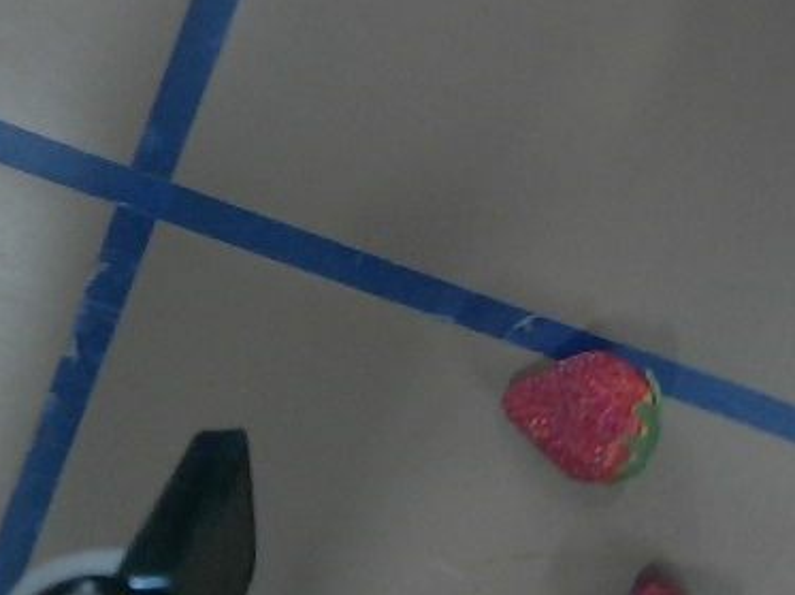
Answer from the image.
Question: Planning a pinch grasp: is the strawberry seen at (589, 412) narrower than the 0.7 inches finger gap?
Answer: no

